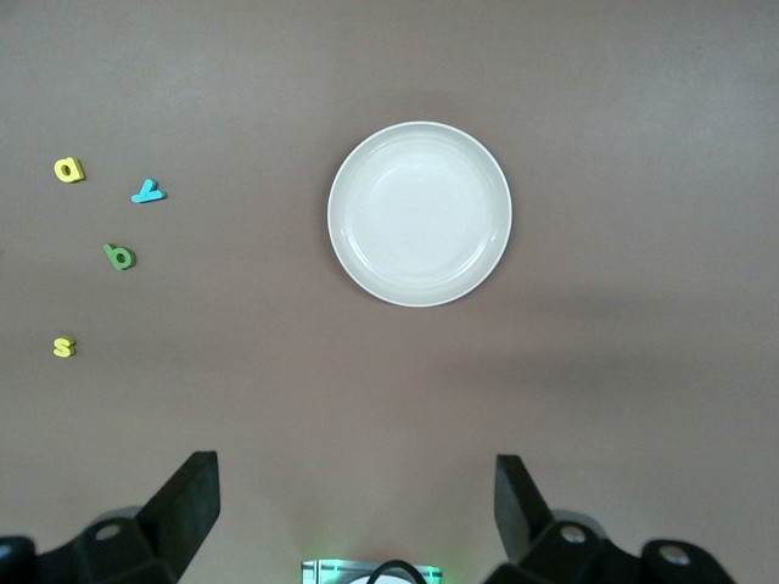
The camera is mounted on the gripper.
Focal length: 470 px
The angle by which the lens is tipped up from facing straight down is 14 degrees.
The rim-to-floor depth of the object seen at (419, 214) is 0.7 inches.
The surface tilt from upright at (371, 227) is 86 degrees.
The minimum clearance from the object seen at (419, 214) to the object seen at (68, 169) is 10.9 inches.
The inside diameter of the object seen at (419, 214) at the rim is 7.3 inches.
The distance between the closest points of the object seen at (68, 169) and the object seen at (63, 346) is 7.4 inches.
